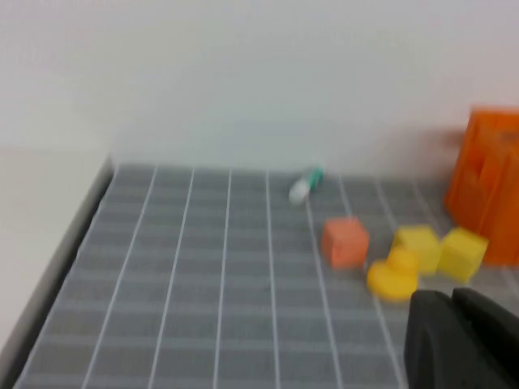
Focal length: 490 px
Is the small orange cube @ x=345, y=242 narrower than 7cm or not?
Yes.
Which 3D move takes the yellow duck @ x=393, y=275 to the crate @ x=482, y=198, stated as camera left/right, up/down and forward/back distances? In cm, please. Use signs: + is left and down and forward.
[-10.7, -7.3, +5.4]
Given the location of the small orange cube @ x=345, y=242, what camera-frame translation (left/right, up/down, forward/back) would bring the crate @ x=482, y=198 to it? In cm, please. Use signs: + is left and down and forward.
[+14.9, +4.4, -3.0]
